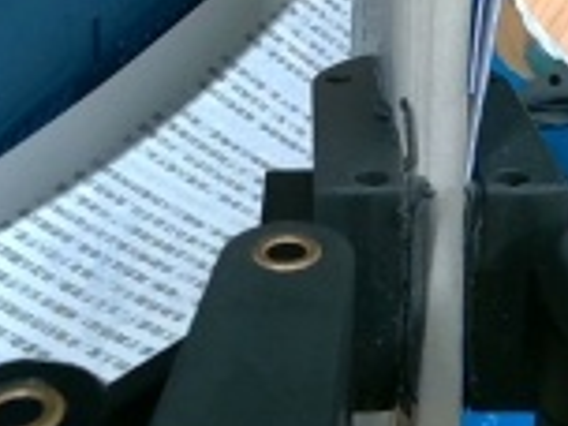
### Compared with pixel x=147, y=24, is pixel x=390, y=394 closer to the camera?
A. No B. Yes
B. Yes

### Compared with pixel x=184, y=80, is pixel x=334, y=259 closer to the camera?
A. No B. Yes
B. Yes

### Compared with pixel x=383, y=300, is pixel x=113, y=147 closer to the camera?
A. No B. Yes
A. No

### Check whether the distance from the camera to pixel x=226, y=76 is below 62 cm.
A. No B. Yes
B. Yes

### What is the direct line distance between pixel x=184, y=80 and pixel x=226, y=76? Give it in centimetres.
1.5 cm

